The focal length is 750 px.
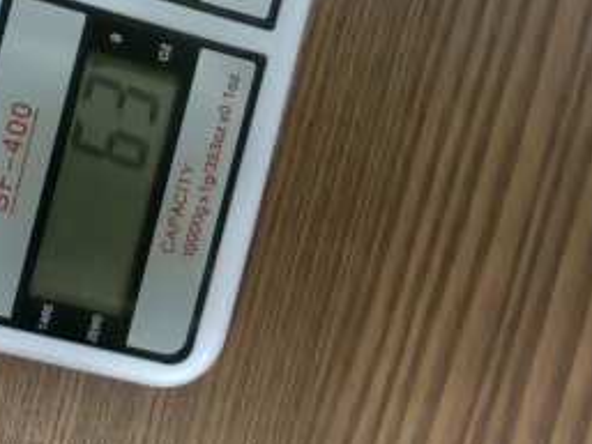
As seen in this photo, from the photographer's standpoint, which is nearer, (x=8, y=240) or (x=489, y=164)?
(x=8, y=240)

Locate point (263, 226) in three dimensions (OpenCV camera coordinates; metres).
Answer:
(-0.008, 0.001, 0.174)

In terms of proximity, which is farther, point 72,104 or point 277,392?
point 277,392

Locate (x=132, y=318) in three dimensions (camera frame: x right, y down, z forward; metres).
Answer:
(-0.034, 0.020, 0.152)

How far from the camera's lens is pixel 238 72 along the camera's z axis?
0.516 feet

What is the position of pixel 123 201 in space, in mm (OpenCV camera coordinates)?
(-36, -4, 151)

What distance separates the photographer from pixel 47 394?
16.5 centimetres

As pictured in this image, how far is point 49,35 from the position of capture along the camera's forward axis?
0.146 meters

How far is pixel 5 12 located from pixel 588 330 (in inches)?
5.88

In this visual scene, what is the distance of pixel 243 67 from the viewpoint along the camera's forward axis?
6.20 inches

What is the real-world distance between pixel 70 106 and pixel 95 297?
0.040 m

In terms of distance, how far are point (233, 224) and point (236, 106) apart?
24 millimetres

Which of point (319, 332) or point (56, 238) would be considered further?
point (319, 332)

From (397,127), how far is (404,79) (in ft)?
0.037

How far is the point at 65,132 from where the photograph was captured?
0.147 meters

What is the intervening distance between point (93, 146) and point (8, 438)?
7.2 cm

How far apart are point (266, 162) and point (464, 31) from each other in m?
0.059

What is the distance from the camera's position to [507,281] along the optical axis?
18.6 centimetres

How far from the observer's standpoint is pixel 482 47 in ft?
0.605

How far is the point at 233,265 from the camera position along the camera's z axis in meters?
0.158

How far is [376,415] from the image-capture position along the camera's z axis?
0.180m
